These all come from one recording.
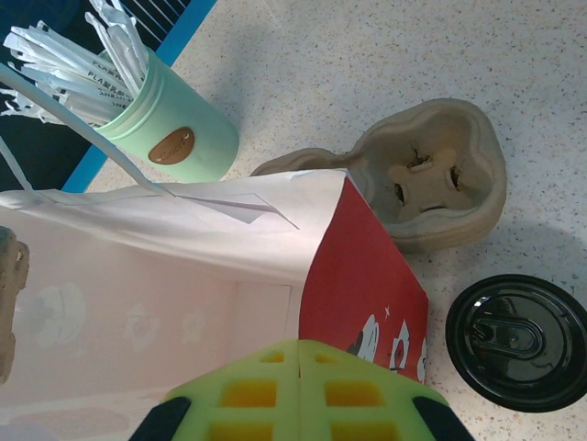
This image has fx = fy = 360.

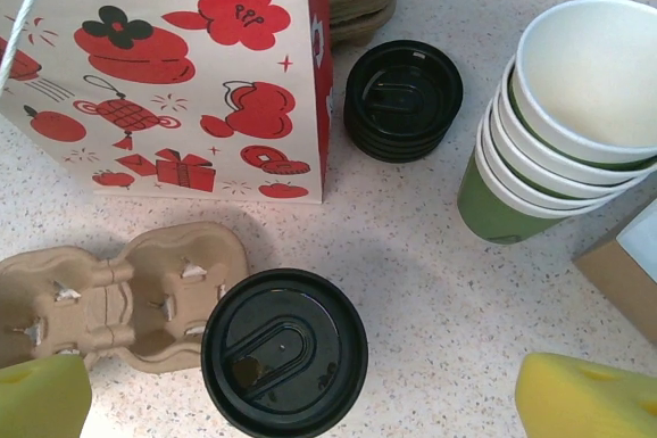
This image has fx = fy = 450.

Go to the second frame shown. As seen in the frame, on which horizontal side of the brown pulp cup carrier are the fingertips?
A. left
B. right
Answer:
B
